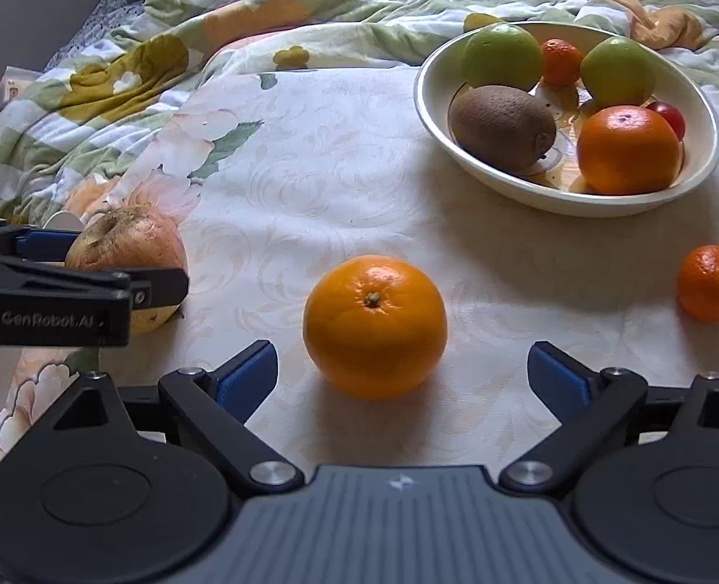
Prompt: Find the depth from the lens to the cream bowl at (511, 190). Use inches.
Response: 7.8

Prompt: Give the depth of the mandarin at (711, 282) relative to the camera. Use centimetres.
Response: 14.6

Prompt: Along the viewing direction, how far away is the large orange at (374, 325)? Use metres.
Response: 0.153

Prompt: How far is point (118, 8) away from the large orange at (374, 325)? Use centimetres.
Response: 143.1

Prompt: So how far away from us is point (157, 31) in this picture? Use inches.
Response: 32.4

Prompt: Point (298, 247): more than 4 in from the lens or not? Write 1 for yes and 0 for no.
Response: 1

